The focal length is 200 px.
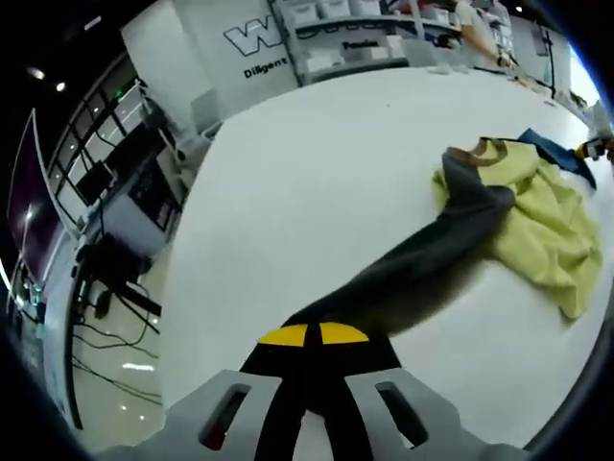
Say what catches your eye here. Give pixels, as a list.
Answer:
- garment (552, 226)
- dark grey sleeve (422, 264)

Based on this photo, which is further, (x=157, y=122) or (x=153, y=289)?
(x=157, y=122)

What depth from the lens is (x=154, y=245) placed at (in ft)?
5.048

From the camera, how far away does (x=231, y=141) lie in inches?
20.06

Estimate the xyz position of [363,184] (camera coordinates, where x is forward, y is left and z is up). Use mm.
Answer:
(235, -62, 54)

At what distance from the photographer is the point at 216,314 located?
17.9 cm

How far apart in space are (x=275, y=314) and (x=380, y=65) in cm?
275.3

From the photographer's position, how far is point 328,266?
18.0 centimetres

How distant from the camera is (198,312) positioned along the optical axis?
0.186 metres

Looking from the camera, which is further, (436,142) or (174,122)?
(174,122)

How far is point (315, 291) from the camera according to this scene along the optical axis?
169 millimetres

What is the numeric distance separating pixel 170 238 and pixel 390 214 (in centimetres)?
205.6

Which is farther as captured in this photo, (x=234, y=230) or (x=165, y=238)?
(x=165, y=238)

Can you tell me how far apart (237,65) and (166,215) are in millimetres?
1854

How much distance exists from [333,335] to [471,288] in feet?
0.406

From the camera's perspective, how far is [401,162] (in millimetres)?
242

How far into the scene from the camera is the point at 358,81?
639mm

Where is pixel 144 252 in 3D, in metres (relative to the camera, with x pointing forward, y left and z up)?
(1.514, 1.653, -0.215)
